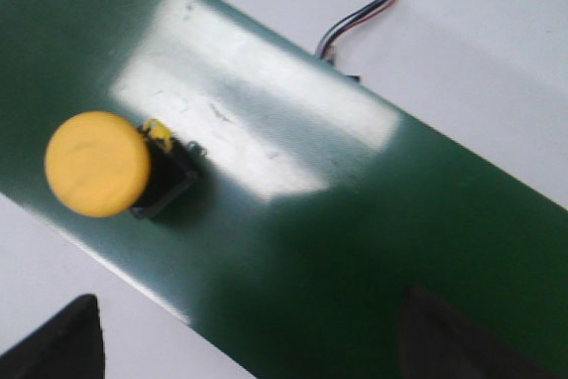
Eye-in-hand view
[request] How far does the camera sit from the yellow button?
A) 37.5cm B) 8.0cm C) 17.3cm D) 3.7cm
[reply] C)
[request] Would a ruler show the yellow button as wider than 6cm?
A) Yes B) No
[reply] B)
